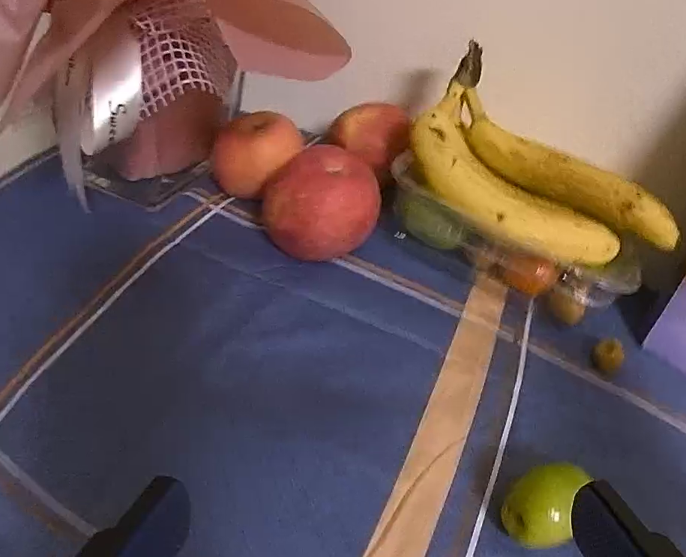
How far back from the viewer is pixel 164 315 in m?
0.251

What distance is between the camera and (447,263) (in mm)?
333

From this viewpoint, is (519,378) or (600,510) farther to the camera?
(519,378)

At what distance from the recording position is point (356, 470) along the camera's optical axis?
0.662 feet

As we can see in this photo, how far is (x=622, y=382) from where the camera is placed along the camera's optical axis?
27.4cm

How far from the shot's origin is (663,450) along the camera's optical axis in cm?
23.5

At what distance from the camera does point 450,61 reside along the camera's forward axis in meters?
0.354

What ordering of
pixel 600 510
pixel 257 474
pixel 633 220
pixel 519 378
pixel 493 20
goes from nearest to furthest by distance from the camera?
pixel 600 510, pixel 257 474, pixel 519 378, pixel 633 220, pixel 493 20

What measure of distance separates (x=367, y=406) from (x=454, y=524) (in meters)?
0.075

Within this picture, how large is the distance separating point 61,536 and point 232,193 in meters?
0.257

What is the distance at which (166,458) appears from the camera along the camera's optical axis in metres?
0.189

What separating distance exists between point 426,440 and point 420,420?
0.012 m

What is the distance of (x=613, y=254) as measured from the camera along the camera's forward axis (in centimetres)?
29.2

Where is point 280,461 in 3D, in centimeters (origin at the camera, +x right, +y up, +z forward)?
(-3.0, -8.3, 19.9)

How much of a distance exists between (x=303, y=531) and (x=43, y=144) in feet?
1.365

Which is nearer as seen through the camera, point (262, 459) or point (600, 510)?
point (600, 510)

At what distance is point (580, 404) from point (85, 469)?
281 mm

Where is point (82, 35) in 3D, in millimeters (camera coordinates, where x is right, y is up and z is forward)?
(-122, 118, 170)

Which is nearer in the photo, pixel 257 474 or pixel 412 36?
pixel 257 474

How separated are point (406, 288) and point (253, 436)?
14.6cm

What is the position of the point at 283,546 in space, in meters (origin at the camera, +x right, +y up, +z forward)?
(-0.027, -0.111, 0.169)

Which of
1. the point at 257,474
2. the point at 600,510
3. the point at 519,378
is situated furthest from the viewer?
the point at 519,378

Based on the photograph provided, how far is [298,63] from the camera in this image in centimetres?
20.8
